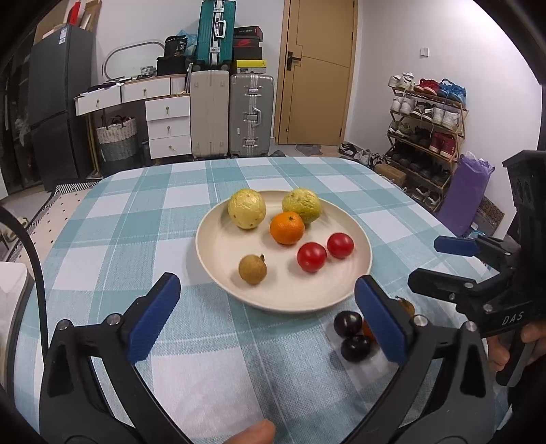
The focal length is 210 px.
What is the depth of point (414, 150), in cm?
172.3
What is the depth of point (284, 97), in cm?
216.9
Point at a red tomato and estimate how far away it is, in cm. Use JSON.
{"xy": [311, 253], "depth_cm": 24.1}
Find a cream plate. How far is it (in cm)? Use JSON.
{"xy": [290, 290], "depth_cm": 23.0}
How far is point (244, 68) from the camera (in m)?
1.533
